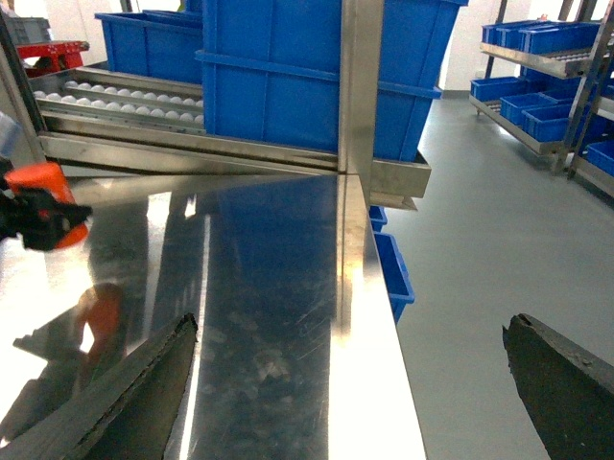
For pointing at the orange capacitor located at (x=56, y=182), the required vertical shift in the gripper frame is down.
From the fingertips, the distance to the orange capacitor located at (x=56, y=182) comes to 39.9 cm.
